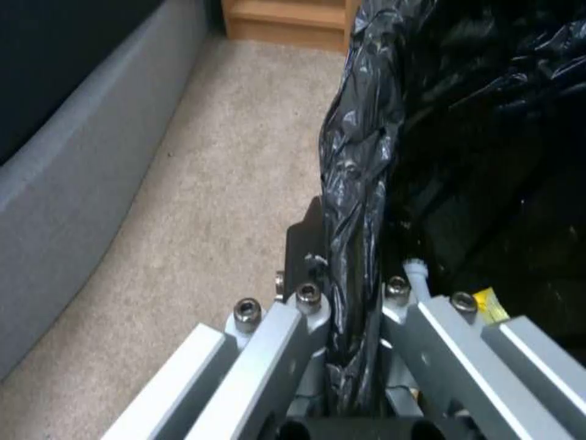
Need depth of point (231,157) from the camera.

approx. 646mm

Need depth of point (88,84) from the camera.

approx. 472mm

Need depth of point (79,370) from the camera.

approx. 416mm

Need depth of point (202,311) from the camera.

approx. 465mm

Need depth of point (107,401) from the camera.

approx. 394mm

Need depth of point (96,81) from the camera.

approx. 480mm

